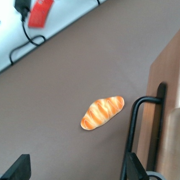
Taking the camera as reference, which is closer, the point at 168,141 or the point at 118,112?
the point at 168,141

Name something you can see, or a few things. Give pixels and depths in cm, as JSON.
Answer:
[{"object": "handle bar", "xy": [130, 127], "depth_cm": 19.4}, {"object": "red tag", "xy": [40, 11], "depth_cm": 47.9}]

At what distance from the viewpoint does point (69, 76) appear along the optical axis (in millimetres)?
469

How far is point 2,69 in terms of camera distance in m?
0.50

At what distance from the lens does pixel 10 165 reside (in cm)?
43.9

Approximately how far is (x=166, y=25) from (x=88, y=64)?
0.25 m

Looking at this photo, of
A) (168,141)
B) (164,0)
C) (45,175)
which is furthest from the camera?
(164,0)

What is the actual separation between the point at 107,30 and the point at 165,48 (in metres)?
0.29

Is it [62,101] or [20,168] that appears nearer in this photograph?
[20,168]

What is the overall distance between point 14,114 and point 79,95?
7.74 inches

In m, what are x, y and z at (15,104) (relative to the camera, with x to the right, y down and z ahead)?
(-0.216, 0.042, 0.470)

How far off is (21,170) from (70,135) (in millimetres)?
318

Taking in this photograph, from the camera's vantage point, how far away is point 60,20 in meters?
0.50

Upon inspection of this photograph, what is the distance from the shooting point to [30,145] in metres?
0.44

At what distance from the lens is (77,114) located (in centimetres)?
44.6

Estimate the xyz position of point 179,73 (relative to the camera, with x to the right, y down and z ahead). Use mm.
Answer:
(90, -17, 163)

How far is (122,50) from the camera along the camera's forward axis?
46.7 centimetres

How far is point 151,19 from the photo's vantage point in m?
0.48
